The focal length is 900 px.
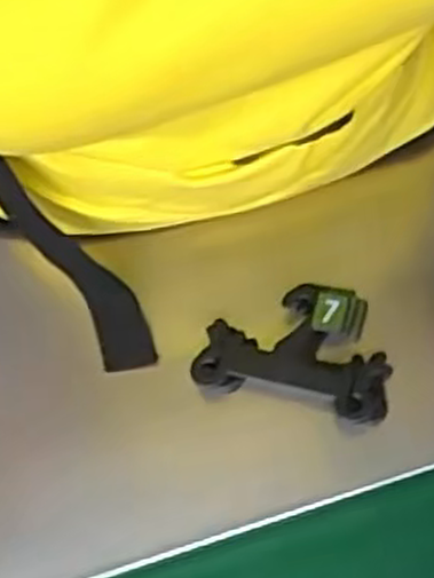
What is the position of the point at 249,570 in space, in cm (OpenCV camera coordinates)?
(1.8, 15.8, 49.6)

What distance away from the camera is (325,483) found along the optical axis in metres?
0.62

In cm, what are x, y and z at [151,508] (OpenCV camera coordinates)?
(-4.8, 16.1, 65.7)

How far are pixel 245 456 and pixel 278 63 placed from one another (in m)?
0.43

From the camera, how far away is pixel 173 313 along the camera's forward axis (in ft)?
2.13

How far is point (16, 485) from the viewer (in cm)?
66.2

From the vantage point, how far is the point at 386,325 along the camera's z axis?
0.62 m

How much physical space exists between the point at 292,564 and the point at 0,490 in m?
0.26

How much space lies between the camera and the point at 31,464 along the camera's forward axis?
2.195 ft

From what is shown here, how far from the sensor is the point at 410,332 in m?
0.61

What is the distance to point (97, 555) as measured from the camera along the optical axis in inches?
25.53

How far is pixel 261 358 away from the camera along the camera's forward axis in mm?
514

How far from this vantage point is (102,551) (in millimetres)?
649

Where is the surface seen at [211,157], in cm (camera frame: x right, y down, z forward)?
(-0.2, -4.9, 34.5)
